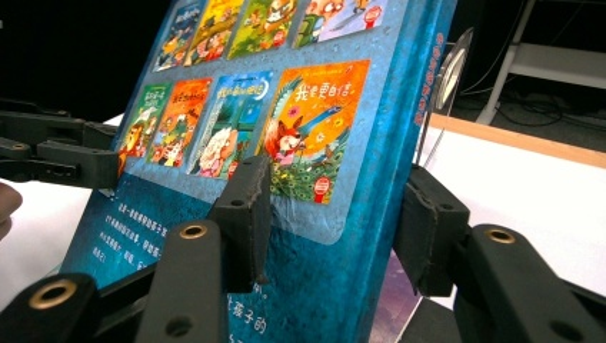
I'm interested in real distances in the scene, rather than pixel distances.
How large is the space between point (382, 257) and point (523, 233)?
0.931ft

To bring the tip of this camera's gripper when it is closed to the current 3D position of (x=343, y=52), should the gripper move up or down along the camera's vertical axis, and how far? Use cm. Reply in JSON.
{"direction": "up", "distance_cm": 4.5}

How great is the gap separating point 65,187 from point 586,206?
1.916ft

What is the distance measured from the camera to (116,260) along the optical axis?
0.171 metres

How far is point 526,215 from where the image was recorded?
12.16 inches

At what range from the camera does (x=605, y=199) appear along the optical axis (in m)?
0.321

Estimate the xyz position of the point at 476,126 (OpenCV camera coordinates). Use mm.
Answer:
(259, -67, 461)

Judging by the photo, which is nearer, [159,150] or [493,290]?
[493,290]

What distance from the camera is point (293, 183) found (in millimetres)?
98

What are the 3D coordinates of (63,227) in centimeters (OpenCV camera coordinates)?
(-25.3, 6.0, 32.6)

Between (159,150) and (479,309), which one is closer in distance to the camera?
(479,309)

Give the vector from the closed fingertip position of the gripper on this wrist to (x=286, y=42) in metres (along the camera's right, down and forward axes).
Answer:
(-0.015, -0.061, 0.018)

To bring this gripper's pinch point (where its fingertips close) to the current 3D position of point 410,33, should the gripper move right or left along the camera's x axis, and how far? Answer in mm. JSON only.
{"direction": "right", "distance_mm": 22}

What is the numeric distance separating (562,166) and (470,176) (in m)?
0.112

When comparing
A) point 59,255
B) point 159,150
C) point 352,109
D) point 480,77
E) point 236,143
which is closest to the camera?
point 352,109

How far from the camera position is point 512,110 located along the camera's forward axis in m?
1.773

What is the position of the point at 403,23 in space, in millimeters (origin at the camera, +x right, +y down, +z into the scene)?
(30, -43, 90)

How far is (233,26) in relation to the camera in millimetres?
172

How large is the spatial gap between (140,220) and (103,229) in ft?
0.139

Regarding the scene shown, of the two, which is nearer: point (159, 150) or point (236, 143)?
point (236, 143)

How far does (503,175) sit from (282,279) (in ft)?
1.171

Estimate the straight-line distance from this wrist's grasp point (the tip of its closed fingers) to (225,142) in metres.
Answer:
0.055

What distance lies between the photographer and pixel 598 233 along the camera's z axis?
288 millimetres

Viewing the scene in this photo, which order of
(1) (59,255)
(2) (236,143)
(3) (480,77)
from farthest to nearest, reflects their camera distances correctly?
(3) (480,77) > (1) (59,255) > (2) (236,143)

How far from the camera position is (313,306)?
8.3 centimetres

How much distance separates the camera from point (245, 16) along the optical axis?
0.553 ft

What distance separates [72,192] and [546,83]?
88.52 inches
